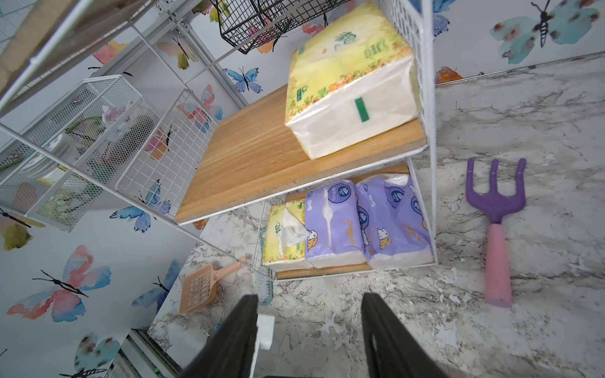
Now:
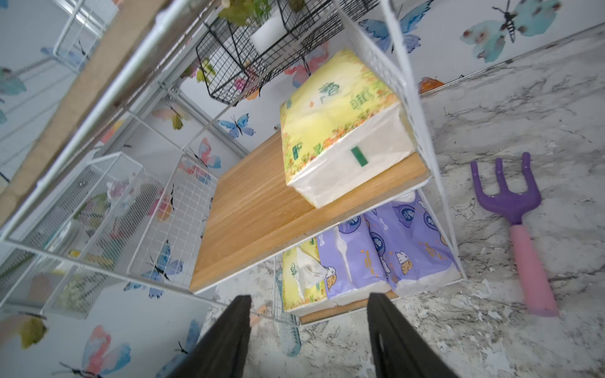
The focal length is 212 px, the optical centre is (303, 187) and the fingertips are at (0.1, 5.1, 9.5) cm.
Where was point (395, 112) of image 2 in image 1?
[406, 67]
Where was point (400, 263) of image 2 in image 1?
[380, 239]
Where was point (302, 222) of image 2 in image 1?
[294, 171]
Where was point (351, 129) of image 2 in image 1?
[359, 77]
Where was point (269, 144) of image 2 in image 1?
[273, 96]
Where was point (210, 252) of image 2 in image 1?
[200, 189]
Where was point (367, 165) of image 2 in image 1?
[367, 122]
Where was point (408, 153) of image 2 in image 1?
[410, 118]
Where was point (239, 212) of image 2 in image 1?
[234, 156]
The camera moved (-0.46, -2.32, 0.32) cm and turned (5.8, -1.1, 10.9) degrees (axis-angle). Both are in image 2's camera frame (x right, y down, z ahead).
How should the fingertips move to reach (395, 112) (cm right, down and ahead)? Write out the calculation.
Match in image 1: (406, 67)
Lens distortion: small
With the camera's turn undone = (406, 67) rotated by (-5.8, 1.1, -10.9) degrees = (384, 76)
Shift in y = 76 - 112 = -36 px
Pixels from centre = 76 - 187 = -111 px
Depth = (focal length * move down - pixels from centre * move ahead) / shift = (212 * (-2.32) - (-111) * 0.32) / (-36) = (-491.84 - (-35.52)) / (-36) = -456.32 / (-36) = 12.7 cm
Right of the camera: about 5.5 cm
Down from the camera: about -4.2 cm
From the fingertips = (right, down, depth) - fingertips = (5.5, -4.2, 12.7) - (0.1, 5.1, 9.5) = (5.4, -9.3, 3.2) cm
Is that point where the fingertips would close? no
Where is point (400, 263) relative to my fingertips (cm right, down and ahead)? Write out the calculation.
Match in image 1: (380, 239)
Lens distortion: small, but non-square pixels can throw off triangulation
Depth by eye: about 31.5 cm
Right of the camera: about 14.4 cm
Down from the camera: about 10.5 cm
From the fingertips = (right, down, depth) - fingertips = (14.4, 10.5, 31.5) - (0.1, 5.1, 9.5) = (14.3, 5.4, 22.0) cm
Is that point where the fingertips would close? no
